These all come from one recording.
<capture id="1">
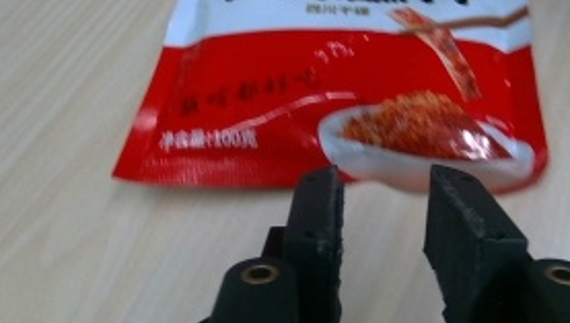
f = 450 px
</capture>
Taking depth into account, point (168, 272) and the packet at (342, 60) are one hundred three millimetres apart.
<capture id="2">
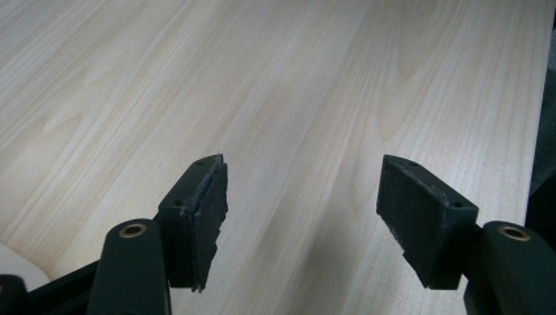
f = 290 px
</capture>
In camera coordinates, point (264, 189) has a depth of one hundred forty-three millimetres.
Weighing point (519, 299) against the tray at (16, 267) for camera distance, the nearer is point (519, 299).
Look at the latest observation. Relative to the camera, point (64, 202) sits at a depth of one hundred forty-nine millimetres.
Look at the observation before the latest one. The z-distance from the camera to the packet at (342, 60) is one hundred seventy-two millimetres.
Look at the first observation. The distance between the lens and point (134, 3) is two hundred thirty millimetres.
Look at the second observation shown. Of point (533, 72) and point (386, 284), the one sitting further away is point (533, 72).
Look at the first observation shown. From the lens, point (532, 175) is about one hundred fifty millimetres away.
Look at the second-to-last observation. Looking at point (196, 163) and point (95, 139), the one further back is point (95, 139).
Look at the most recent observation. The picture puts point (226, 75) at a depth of one hundred seventy-four millimetres.
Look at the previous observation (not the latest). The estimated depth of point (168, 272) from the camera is one hundred seventy millimetres.
